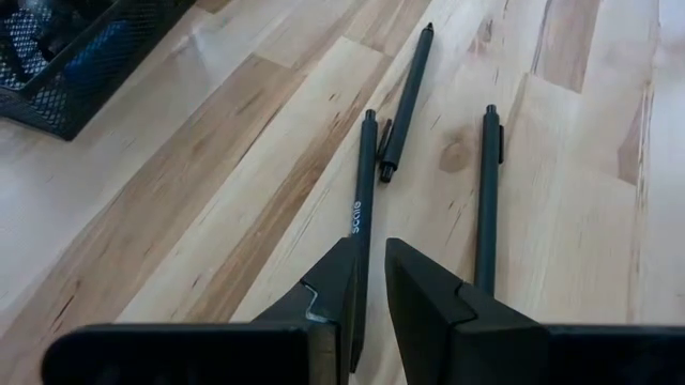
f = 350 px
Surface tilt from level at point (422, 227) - 0°
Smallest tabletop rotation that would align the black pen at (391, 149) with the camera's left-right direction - 72°
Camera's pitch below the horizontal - 61°
